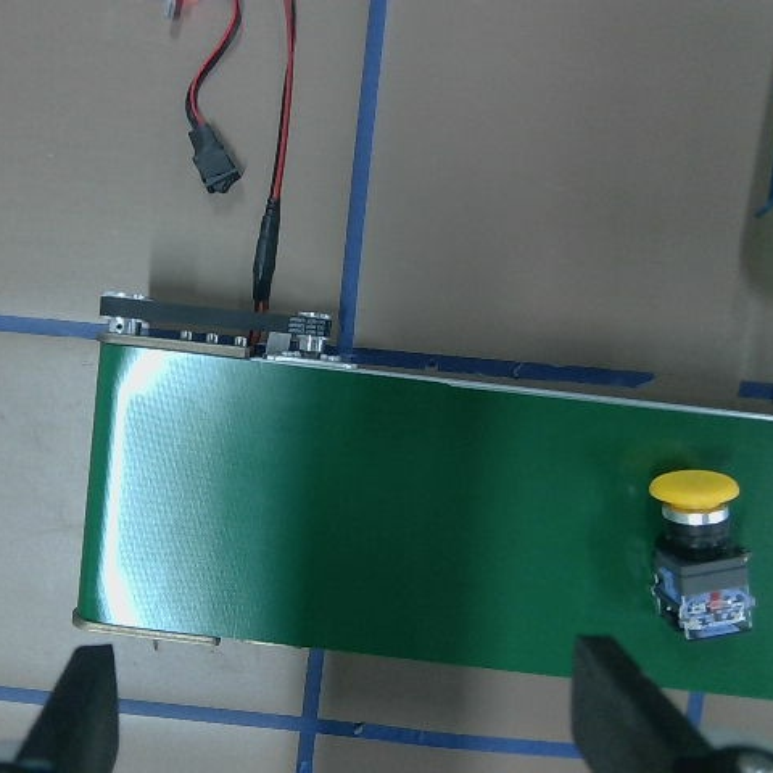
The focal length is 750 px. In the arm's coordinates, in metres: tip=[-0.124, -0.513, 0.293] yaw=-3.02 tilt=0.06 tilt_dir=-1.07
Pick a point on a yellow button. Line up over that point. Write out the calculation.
Yellow button: at (685, 490)
Spot straight below the gripper: (317, 475)
Offset right in the picture ≈ 0.182 m
Offset up in the picture ≈ -0.008 m
Picture right, in the arm's axes = (cos(yaw), sin(yaw)) = (cos(-3.02), sin(-3.02)) = (-0.993, -0.121)
Picture up, in the arm's axes = (-sin(yaw), cos(yaw)) = (0.121, -0.993)
Move = offset right · picture right + offset up · picture up = 0.182 · (-0.993, -0.121) + (-0.008) · (0.121, -0.993) = (-0.182, -0.014) m
New position = tip + move = (-0.124, -0.513) + (-0.182, -0.014) = (-0.306, -0.527) m
Length of the move = √((-0.182)² + (-0.014)²) = 0.183 m
Lined up before the move (within 0.02 m)? 0.183 ≥ 0.02, so no
